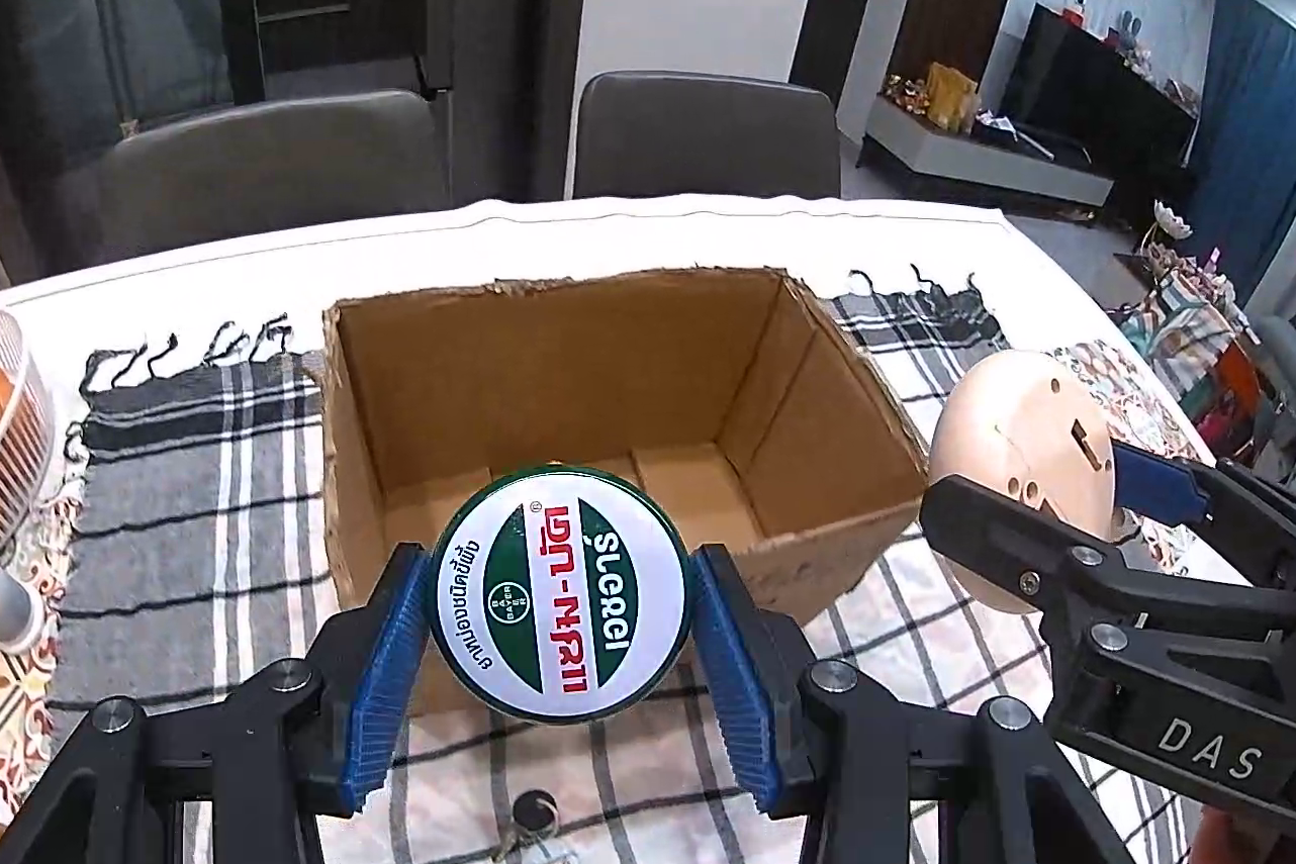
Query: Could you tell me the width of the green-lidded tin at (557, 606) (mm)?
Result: Around 45 mm across.
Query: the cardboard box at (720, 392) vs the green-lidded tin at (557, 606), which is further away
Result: Farther: the cardboard box
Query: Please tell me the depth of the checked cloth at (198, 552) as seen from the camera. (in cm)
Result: It's 32.6 cm away.
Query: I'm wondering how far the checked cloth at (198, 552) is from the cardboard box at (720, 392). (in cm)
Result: roughly 33.4 cm
